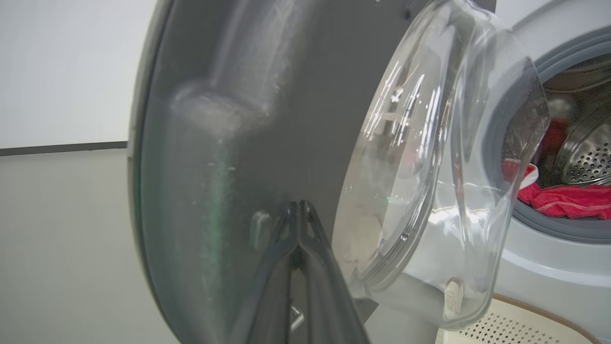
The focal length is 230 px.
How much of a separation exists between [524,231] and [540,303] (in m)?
0.154

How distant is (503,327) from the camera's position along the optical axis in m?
0.461

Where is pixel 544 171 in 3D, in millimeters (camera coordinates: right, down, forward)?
(666, 10, 622)

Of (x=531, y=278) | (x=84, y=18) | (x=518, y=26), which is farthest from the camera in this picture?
(x=84, y=18)

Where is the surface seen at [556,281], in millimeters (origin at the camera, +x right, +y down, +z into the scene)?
(456, 206, 399)

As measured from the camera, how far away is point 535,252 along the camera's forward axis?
416mm

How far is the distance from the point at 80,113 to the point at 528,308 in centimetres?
153.0

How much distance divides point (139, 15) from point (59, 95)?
1.552 ft

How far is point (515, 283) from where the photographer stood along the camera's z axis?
1.439 feet

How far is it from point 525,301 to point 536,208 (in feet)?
0.612

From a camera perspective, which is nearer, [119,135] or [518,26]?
[518,26]

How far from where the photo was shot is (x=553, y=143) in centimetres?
58.9

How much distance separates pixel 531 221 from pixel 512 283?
0.135 metres

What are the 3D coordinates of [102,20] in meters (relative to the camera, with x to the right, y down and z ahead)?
(-0.709, -0.518, 0.783)

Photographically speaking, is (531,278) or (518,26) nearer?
(518,26)

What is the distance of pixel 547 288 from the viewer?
16.15 inches

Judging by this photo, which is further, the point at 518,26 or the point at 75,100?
the point at 75,100

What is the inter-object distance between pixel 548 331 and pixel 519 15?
0.565 meters

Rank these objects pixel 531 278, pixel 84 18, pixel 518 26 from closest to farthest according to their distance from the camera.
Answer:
pixel 518 26
pixel 531 278
pixel 84 18

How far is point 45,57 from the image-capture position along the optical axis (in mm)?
806

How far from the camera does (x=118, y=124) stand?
0.975m

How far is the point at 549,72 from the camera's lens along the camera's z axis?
1.039 ft

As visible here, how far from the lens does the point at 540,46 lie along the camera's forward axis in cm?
31.4
